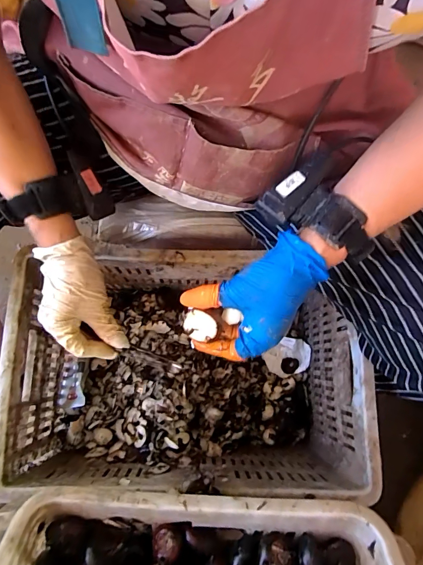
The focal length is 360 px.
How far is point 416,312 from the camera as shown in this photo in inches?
14.02

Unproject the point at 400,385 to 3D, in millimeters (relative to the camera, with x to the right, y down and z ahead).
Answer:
(205, 112, 396)

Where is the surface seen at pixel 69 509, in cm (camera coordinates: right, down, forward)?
(-13.9, 22.1, 34.8)

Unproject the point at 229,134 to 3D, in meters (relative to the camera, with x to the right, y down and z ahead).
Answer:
(0.015, -0.127, 0.319)

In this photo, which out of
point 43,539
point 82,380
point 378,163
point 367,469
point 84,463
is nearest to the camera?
point 378,163

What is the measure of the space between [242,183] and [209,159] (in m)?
0.043

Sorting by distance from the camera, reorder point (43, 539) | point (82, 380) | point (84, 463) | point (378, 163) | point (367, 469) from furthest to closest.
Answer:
1. point (82, 380)
2. point (84, 463)
3. point (367, 469)
4. point (43, 539)
5. point (378, 163)

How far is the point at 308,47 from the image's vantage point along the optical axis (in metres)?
0.215

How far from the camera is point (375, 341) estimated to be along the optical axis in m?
0.403

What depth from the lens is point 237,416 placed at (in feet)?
2.050

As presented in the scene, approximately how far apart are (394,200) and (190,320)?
0.659 ft

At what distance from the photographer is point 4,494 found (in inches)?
16.61

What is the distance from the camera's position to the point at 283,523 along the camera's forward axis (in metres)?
0.347

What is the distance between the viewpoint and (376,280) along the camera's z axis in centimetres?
37.8

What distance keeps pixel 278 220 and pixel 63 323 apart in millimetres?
228

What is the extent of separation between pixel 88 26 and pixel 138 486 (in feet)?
1.470

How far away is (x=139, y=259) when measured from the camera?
19.18 inches

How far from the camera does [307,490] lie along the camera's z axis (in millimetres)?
439

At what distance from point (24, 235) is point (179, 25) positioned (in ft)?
2.170

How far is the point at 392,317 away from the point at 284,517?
0.221m

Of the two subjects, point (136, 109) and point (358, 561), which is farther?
point (358, 561)

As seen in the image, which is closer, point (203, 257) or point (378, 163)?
point (378, 163)

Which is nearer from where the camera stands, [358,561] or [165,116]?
[165,116]
